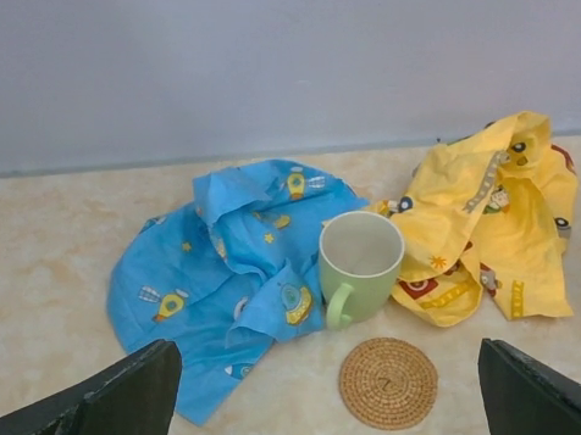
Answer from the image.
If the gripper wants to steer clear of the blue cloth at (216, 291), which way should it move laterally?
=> Right.
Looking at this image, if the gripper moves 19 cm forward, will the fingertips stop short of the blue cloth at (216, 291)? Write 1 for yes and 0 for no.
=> 1
